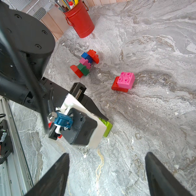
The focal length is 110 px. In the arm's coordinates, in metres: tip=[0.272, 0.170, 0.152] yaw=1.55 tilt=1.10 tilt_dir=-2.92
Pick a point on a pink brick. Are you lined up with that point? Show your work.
Pink brick: pixel (124, 81)
Going straight down, the gripper lands at: (141, 167)
Error right in the image ~ -0.004 m
Error up in the image ~ 0.158 m
Image right, in the arm's axes = (cos(yaw), sin(yaw)) = (cos(1.55), sin(1.55)) = (0.021, 1.000)
Image up, in the arm's axes = (-sin(yaw), cos(yaw)) = (-1.000, 0.021)
Move = error right * image right + error up * image up = -0.004 * (0.021, 1.000) + 0.158 * (-1.000, 0.021) = (-0.158, -0.001) m
Goal = tip + move = (0.272, 0.170) + (-0.158, -0.001) = (0.114, 0.169) m
Length of the move = sqrt((-0.158)**2 + (-0.001)**2) = 0.158 m
Lined up (within 0.02 m)? 0.158 >= 0.02, so no
